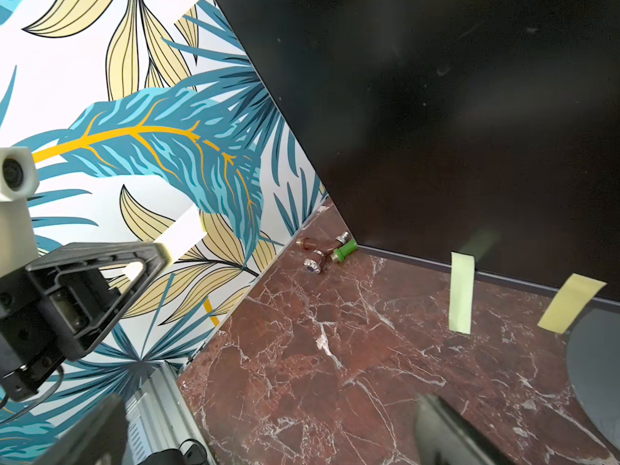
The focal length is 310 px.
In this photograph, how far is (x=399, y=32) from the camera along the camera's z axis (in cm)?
18.3

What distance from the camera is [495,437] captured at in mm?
403

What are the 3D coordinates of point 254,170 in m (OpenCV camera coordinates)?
(-0.130, -0.132, 0.698)

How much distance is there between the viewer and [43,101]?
1.366 feet

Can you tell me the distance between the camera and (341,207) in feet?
1.205

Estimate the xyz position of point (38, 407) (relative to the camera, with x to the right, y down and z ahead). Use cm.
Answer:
(-51.4, 30.9, 52.7)

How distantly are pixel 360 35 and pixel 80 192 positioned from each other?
50.9 centimetres

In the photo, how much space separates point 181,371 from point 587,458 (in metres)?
0.686

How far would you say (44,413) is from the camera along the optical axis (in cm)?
53.6

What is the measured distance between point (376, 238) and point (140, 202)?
1.421 ft

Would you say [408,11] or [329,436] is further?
[329,436]

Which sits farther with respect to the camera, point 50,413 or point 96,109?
point 50,413

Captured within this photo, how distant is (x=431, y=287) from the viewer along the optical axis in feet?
1.796

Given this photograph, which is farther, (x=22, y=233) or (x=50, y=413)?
(x=50, y=413)

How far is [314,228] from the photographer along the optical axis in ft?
2.456

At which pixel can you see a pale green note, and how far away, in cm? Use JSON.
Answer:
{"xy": [461, 292], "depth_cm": 33.1}

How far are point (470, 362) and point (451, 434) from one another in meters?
0.434

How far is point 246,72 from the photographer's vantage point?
2.038 feet

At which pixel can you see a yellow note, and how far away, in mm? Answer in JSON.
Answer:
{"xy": [571, 302], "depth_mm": 299}
